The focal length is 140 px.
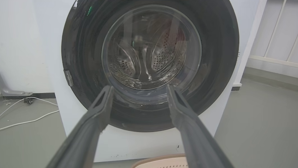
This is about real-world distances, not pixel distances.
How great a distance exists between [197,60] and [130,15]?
0.820 feet

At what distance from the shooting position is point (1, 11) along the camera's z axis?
28.03 inches

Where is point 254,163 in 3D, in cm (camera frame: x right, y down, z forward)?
(50.7, 38.1, 65.4)

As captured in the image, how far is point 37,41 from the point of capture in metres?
0.820

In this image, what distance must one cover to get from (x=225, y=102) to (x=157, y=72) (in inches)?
11.21

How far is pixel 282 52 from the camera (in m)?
1.422

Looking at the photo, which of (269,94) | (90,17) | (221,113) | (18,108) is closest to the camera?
(90,17)

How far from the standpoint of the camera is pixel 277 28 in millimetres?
1352

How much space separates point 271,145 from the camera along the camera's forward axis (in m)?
0.749

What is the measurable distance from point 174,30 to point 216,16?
0.114m

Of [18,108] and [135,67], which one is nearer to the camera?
[135,67]

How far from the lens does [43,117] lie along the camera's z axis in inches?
33.22

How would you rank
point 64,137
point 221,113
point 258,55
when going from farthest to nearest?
point 258,55 > point 64,137 > point 221,113

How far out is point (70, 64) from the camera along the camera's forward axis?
0.348m

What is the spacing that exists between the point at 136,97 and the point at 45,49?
309 millimetres

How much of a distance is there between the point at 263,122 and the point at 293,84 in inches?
36.79

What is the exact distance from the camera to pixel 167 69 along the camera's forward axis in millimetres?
491

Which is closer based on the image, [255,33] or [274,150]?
[274,150]

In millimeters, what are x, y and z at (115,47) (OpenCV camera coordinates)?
(-104, -112, 405)

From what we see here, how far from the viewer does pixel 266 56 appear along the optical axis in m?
1.515

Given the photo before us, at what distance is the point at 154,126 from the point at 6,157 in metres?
0.740

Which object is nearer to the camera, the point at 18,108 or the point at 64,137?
the point at 64,137

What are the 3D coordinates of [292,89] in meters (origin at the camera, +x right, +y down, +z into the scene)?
(1.432, 0.058, 1.343)
